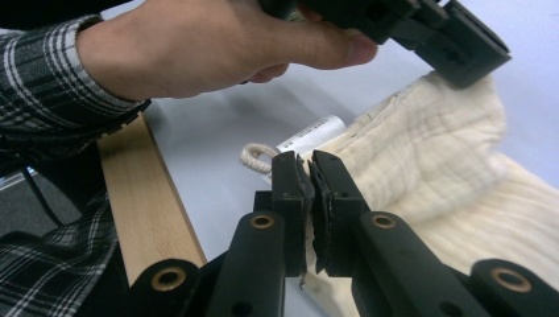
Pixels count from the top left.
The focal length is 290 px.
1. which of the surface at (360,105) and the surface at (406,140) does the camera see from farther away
surface at (360,105)
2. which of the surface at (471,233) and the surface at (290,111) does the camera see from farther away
surface at (290,111)
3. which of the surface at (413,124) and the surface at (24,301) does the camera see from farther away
surface at (24,301)
